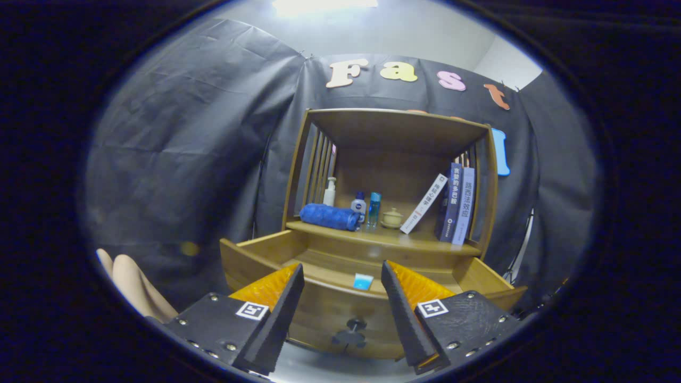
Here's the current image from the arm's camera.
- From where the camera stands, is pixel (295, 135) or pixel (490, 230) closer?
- pixel (490, 230)
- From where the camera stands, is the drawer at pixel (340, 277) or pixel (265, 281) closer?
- pixel (265, 281)
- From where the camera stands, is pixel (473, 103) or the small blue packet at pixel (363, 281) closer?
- the small blue packet at pixel (363, 281)
